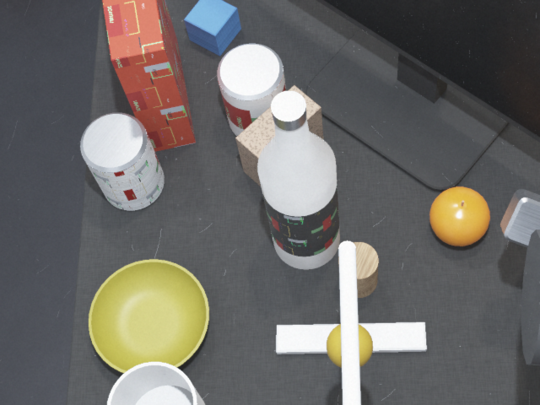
1. What's the spatial distance between the bottle at (299, 187) and the box at (150, 69)? (in centimetres) Number only.
22.1
2. Report the depth value at the bowl at (148, 315). (in centimetres) Number only.
108.5
3. If I drew a straight line from the bowl at (148, 315) to the can at (122, 161), how long would it be? (in centimetres) Number only.
17.6
4. Quick check: how far is pixel (450, 362) from pixel (370, 61)? (in centimetres) Number only.
38.1
5. In this picture, how far from the camera is the bottle at (299, 187)? (in centimetres) Number only.
91.6
6. Please report the distance between the lens and pixel (174, 53). (in centimetres) Number only.
112.3
